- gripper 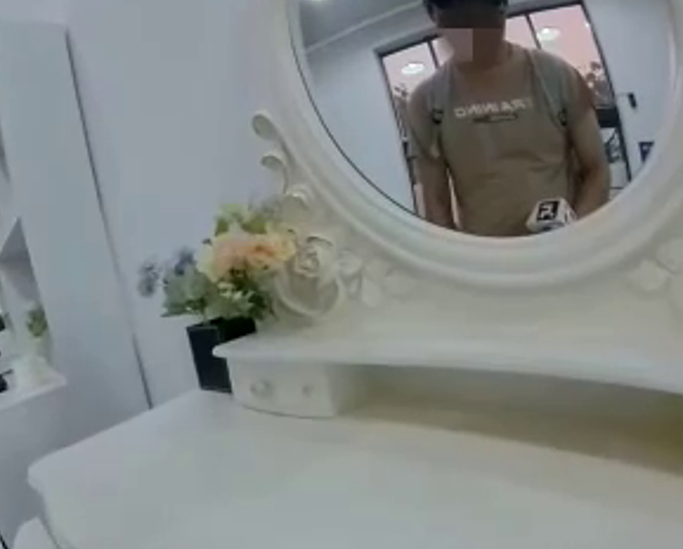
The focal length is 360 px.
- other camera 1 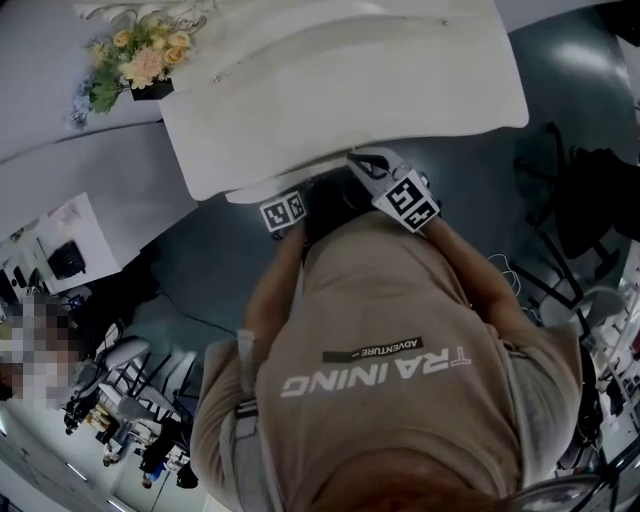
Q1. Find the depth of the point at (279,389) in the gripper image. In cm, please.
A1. Roughly 45.4 centimeters from the viewpoint.

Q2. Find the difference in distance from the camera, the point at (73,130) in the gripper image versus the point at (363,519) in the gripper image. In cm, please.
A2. 66.8 centimeters more distance.

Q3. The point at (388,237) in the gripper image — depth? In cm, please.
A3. Roughly 48.9 centimeters.

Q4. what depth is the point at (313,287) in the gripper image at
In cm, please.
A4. It's 54.8 centimeters away.

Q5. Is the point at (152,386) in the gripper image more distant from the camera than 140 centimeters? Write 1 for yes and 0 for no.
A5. 0

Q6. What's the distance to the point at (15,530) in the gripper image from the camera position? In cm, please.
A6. About 53.3 centimeters from the camera.

